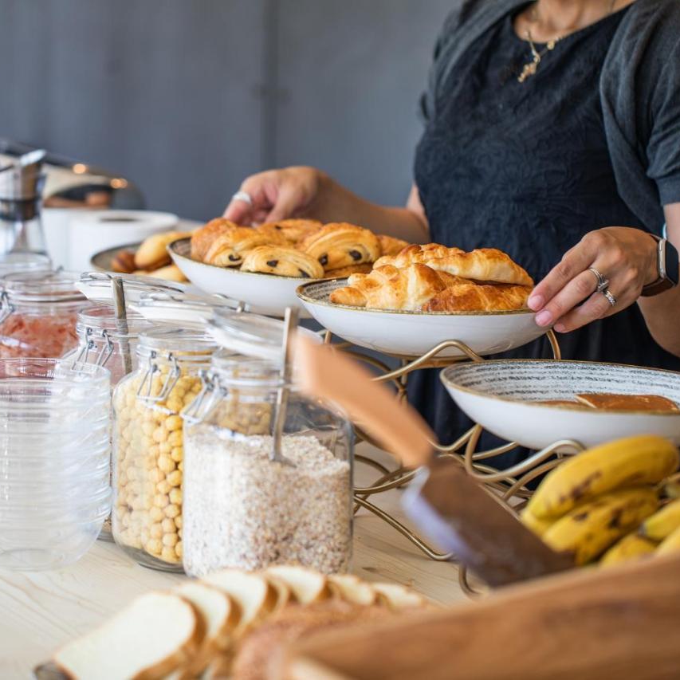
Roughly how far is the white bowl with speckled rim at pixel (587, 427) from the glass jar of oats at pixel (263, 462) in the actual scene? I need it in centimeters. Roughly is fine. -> It comes to 24 cm.
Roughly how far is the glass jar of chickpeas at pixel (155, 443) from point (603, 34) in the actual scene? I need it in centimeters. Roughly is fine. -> It comes to 78 cm.
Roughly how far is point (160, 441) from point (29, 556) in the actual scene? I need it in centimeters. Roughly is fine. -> It comes to 15 cm.
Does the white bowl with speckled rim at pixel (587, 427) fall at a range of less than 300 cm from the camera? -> Yes
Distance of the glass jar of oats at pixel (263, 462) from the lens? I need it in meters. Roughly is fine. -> That's 1.26 m.
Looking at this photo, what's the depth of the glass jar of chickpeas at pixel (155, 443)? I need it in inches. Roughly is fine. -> Roughly 53 in.
